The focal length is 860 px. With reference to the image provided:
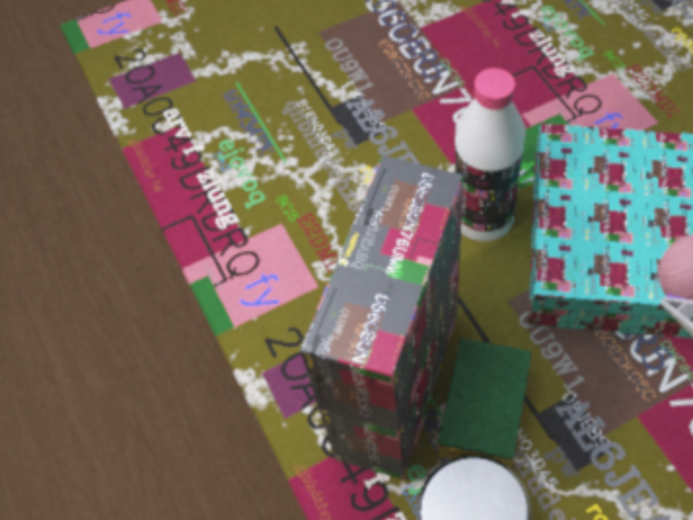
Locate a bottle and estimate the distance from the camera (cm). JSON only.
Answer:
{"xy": [489, 156], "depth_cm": 67.3}

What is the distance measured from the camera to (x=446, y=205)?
1.827ft

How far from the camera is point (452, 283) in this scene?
25.76 inches

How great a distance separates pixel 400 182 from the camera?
57.0 cm

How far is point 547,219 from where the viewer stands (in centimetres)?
71.9

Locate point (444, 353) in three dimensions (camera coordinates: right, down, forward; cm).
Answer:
(8.4, 7.9, 72.1)

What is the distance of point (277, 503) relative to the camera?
1.518 meters

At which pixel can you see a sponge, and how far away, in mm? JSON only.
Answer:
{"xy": [485, 402], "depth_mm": 661}

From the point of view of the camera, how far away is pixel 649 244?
69.7 cm

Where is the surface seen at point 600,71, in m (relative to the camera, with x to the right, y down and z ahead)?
(0.265, -0.198, 0.873)

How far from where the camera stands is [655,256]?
0.690 meters

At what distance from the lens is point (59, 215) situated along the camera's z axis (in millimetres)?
1886
